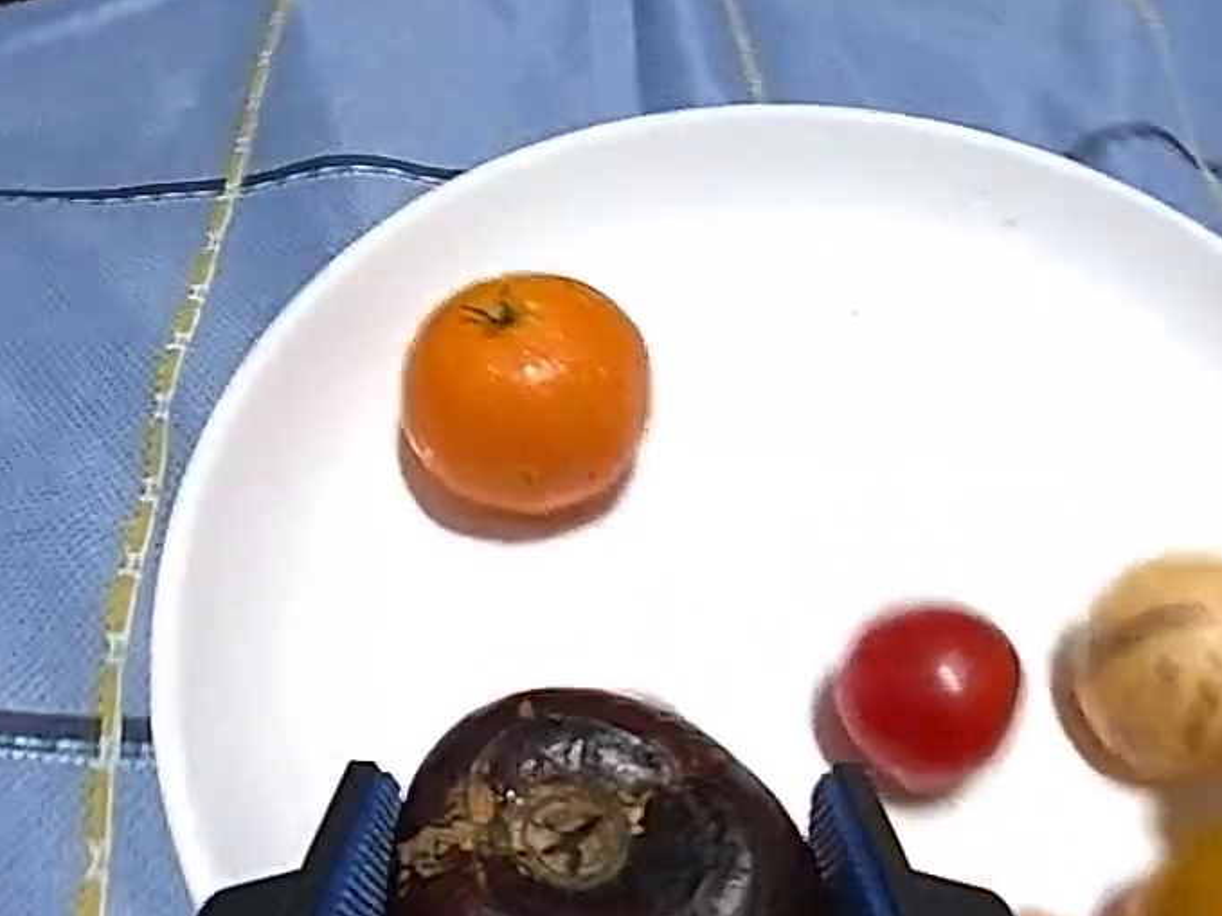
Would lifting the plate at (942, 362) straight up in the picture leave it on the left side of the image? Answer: No
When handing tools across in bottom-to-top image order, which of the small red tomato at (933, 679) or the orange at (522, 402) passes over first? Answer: The small red tomato
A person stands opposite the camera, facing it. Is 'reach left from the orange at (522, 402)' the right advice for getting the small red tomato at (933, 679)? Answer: Yes
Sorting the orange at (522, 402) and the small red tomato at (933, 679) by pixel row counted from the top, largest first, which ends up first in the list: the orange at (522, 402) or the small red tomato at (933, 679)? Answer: The small red tomato
